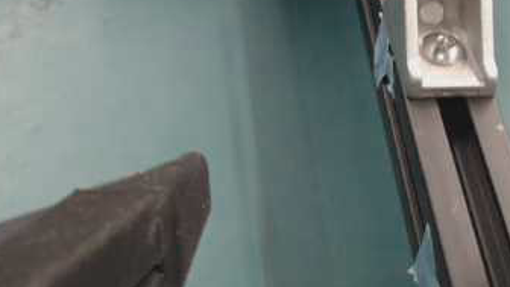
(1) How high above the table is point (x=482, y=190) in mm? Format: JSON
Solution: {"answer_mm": 34}
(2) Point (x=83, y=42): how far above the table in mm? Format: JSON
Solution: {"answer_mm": 0}
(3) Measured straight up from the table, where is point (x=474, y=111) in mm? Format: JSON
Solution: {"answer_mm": 36}
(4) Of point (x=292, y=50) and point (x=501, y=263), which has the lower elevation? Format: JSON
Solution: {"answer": "point (x=292, y=50)"}
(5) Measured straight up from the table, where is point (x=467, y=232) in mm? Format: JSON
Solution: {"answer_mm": 36}
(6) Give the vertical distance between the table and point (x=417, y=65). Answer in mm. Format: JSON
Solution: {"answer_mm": 41}
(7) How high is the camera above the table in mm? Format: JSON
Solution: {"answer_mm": 165}
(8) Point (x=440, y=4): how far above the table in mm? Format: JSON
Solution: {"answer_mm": 43}
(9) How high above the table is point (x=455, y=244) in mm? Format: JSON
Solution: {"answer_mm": 36}
